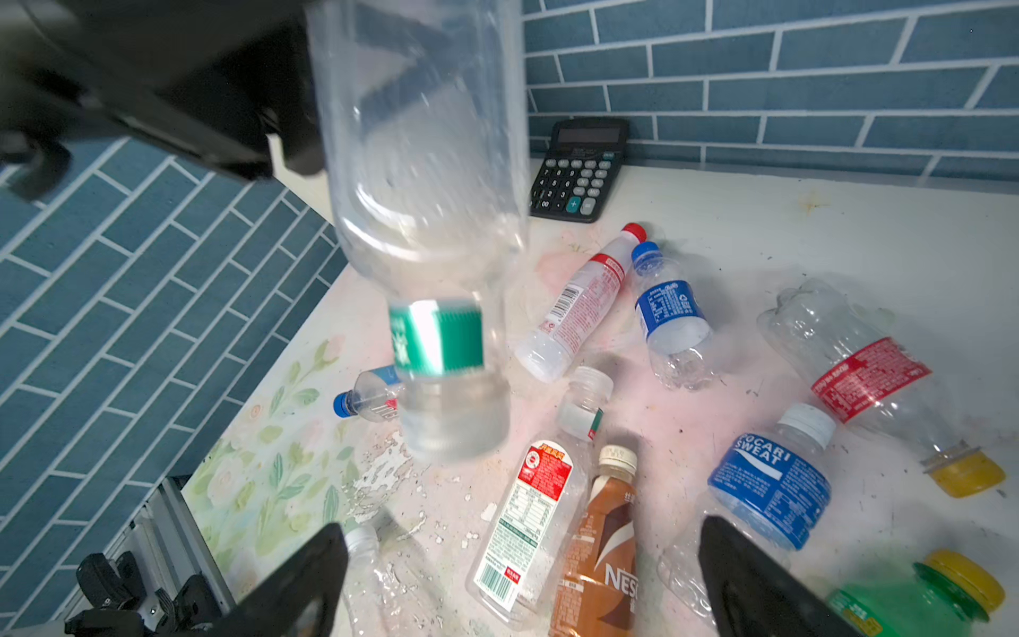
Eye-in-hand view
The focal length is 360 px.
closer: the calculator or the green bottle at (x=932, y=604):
The green bottle.
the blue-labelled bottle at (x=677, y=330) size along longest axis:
15.4 cm.
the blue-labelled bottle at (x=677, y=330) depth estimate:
31.7 cm.
